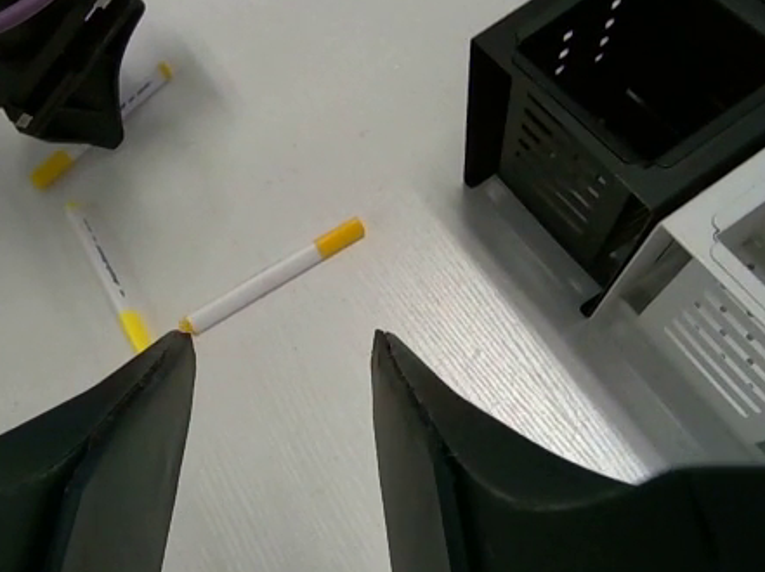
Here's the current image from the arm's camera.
> how far sideways is the black organizer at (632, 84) from the tool tip
Tell me briefly.
17.1 centimeters to the right, approximately.
> How far forward of the tool tip is the black organizer, along the tool axis? Tell me briefly.
Around 21.6 centimeters to go.
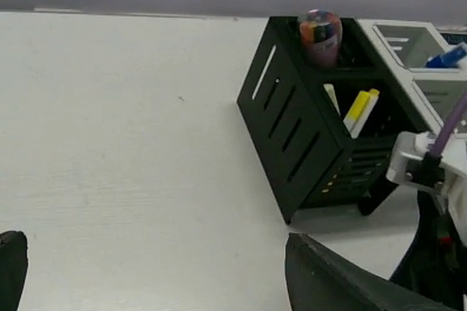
> how far sideways is the black organizer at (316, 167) from the tool tip
Tell me briefly.
14.2 centimeters to the right, approximately.
> How far forward of the tool tip is the black organizer, along the tool axis? Tell me briefly.
Around 21.4 centimeters to go.
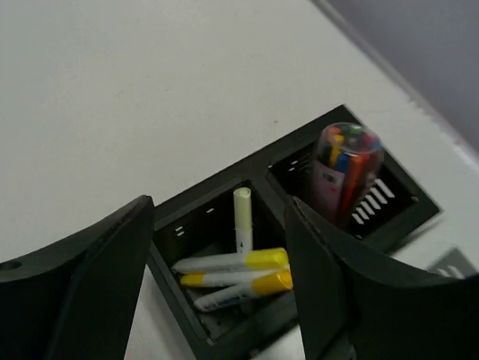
> how far sideways is the black organizer at (194, 223) from the tool tip
Tell me briefly.
2.2 centimeters to the left, approximately.
> How far forward of the tool tip is the black organizer at (194, 223), along the tool axis? Tell me briefly.
Around 4.7 centimeters to go.
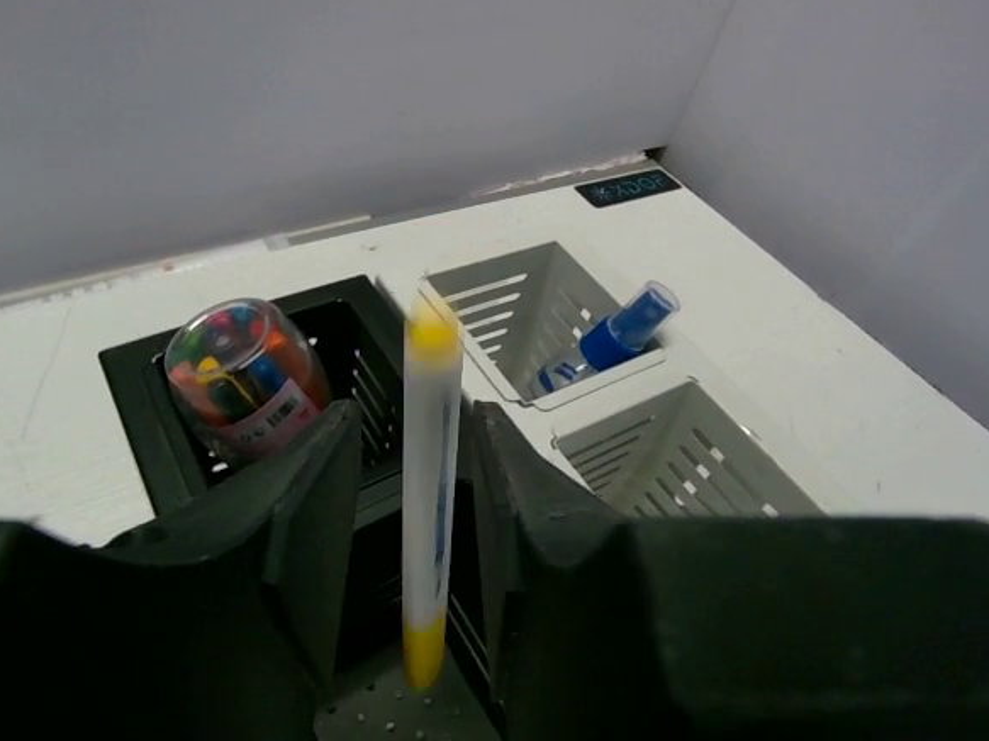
> how far sideways is the bottle at (623, 334) from the tool tip
Tell me briefly.
8.0 centimeters to the right, approximately.
> How far forward of the tool tip is the bottle at (623, 334), along the tool axis? Tell me briefly.
Around 9.3 centimeters to go.
